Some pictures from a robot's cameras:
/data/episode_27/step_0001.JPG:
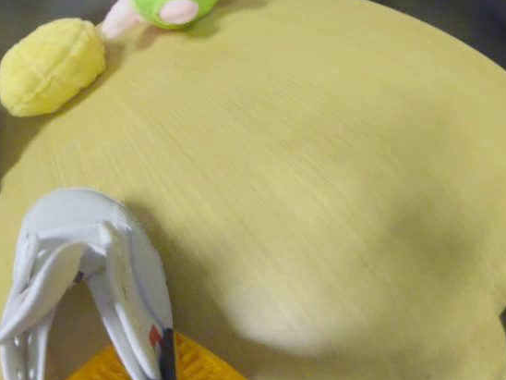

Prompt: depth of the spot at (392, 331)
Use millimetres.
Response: 135 millimetres

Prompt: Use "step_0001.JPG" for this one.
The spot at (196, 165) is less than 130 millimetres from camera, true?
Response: no

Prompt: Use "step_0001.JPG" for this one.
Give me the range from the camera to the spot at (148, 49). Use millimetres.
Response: 369 millimetres

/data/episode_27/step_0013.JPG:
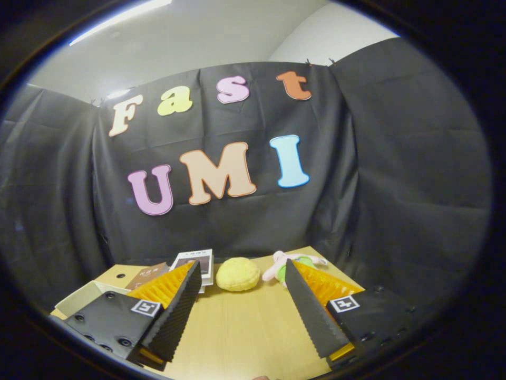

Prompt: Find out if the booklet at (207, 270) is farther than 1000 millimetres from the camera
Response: no

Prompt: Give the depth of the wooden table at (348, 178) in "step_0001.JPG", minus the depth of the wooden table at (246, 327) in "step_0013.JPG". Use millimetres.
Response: -150 millimetres

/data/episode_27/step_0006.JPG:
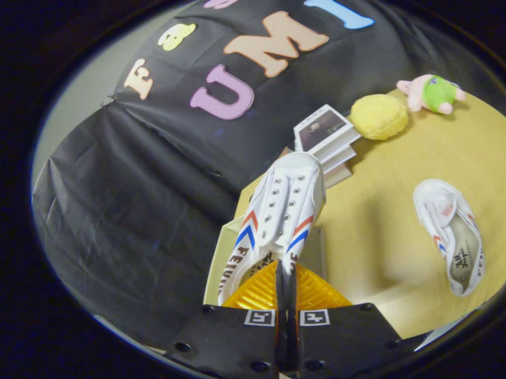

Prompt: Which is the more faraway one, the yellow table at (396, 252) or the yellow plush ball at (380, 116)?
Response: the yellow plush ball

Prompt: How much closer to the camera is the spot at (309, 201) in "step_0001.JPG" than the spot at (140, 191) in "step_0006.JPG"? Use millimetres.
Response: 660 millimetres

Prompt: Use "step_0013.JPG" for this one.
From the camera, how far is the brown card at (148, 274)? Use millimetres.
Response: 614 millimetres

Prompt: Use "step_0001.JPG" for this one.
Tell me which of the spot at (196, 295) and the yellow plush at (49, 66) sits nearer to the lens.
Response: the spot at (196, 295)

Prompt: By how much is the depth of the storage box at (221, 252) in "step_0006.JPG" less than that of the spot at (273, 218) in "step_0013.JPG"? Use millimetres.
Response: 606 millimetres

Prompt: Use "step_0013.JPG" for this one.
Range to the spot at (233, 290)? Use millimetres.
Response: 558 millimetres

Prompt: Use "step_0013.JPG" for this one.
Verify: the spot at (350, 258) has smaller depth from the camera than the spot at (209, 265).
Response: no

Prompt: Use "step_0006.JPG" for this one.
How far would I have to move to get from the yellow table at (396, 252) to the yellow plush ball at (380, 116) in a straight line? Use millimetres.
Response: 365 millimetres

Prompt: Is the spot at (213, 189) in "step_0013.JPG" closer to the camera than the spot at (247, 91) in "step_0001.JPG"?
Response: no

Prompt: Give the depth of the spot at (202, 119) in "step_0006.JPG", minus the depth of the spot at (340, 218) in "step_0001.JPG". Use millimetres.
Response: 791 millimetres

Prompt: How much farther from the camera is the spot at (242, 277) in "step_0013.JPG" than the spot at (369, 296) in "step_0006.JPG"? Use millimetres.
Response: 353 millimetres

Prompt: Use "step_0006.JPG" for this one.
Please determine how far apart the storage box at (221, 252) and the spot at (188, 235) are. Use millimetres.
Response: 556 millimetres

